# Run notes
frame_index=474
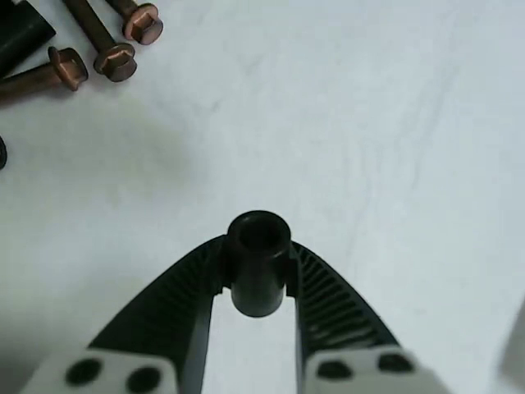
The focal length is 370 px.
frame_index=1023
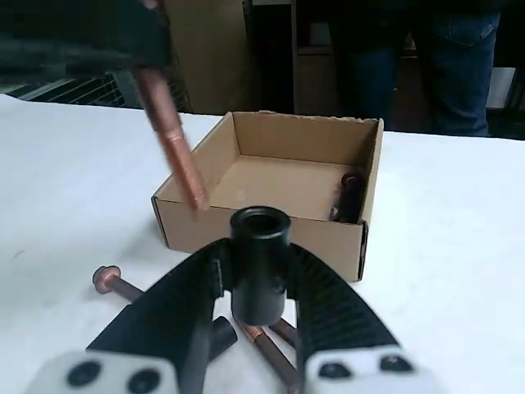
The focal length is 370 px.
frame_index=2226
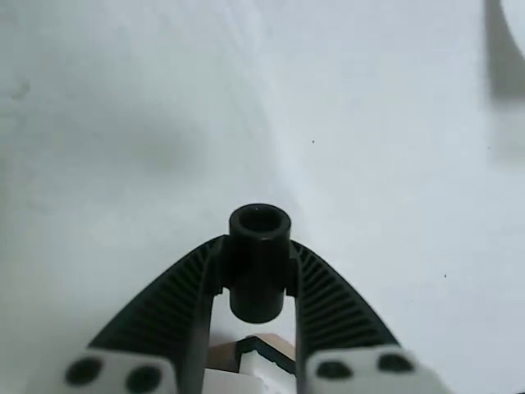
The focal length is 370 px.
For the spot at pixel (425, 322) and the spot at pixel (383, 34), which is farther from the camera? The spot at pixel (425, 322)
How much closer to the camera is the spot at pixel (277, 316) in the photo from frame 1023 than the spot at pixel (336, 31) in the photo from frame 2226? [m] 0.033 m
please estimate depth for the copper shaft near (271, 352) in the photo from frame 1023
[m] 0.207 m
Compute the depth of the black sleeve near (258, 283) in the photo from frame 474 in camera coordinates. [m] 0.119 m
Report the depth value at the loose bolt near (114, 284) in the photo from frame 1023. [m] 0.251 m
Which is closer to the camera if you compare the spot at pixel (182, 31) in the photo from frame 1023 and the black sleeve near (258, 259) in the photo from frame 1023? The black sleeve near (258, 259) in the photo from frame 1023
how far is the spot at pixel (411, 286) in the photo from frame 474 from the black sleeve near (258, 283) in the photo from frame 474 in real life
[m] 0.130 m
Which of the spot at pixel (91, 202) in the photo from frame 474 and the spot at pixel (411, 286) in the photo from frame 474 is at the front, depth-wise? The spot at pixel (91, 202) in the photo from frame 474
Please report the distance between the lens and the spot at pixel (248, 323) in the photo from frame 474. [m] 0.196 m
